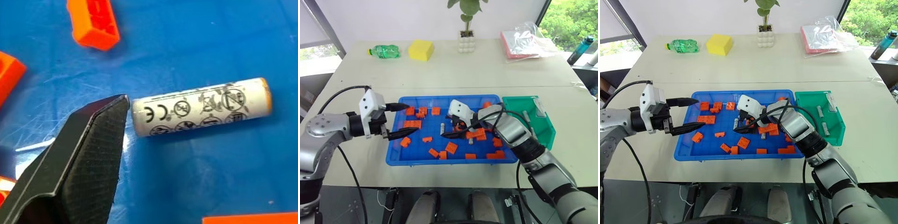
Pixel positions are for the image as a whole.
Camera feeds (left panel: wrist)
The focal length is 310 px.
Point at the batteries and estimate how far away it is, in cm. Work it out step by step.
Pixel: (201, 107)
Edges: (133, 119), (271, 95)
Apparent size = sqrt((271 - 133)**2 + (119 - 95)**2) = 140 px
Real size ~ 4.9 cm
Distance from the camera = focal length * real size / apparent size = 310 * 4.9 / 140 = 10.8 cm
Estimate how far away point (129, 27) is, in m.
0.139
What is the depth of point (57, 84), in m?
0.130
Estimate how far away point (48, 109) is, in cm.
12.6
